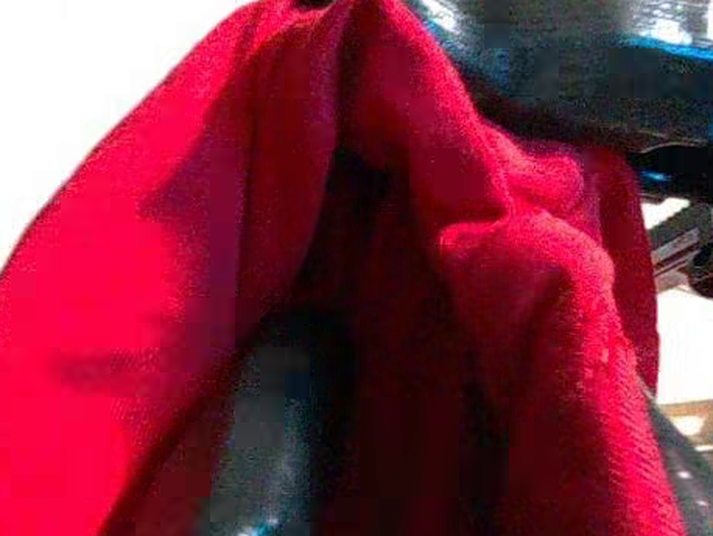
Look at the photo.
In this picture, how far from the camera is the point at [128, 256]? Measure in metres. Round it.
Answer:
0.08 metres.
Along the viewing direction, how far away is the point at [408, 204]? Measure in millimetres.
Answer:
76 millimetres.
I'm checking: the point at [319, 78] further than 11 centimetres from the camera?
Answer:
No.
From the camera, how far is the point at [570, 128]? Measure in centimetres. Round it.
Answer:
8 centimetres.
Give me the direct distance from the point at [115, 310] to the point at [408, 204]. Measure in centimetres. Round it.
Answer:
4 centimetres.
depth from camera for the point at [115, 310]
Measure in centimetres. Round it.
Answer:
8 centimetres.
